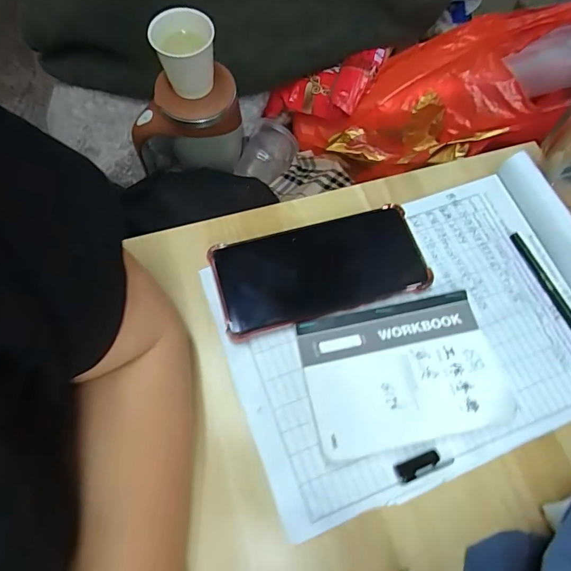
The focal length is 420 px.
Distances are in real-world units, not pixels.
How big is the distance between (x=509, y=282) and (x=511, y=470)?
147 millimetres

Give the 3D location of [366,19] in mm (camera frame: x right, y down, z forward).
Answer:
(100, -324, 515)

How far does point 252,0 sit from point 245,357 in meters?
0.446

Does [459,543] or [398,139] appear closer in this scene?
[459,543]

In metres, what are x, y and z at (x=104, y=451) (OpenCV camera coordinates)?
(-0.101, 0.093, 0.232)

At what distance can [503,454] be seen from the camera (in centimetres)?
29.0

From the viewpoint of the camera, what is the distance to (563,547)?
0.744ft

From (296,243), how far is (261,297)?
0.051 meters

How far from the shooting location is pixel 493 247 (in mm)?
356

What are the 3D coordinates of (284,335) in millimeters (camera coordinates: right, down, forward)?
(0, 38, 313)

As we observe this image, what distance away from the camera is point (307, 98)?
1.689 feet

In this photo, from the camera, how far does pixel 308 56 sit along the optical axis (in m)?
0.514

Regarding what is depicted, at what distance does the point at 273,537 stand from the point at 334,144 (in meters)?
0.424

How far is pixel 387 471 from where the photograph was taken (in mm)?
282

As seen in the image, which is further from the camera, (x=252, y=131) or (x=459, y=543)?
(x=252, y=131)

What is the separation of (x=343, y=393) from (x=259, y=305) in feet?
0.290

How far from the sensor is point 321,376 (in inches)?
11.59

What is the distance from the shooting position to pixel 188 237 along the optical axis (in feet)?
1.151

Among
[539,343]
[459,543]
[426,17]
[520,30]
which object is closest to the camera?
[459,543]

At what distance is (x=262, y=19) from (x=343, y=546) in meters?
0.563

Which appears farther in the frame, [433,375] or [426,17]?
[426,17]

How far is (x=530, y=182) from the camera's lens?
14.54 inches

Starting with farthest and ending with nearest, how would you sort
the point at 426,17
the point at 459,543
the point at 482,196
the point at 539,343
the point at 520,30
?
the point at 426,17 → the point at 520,30 → the point at 482,196 → the point at 539,343 → the point at 459,543
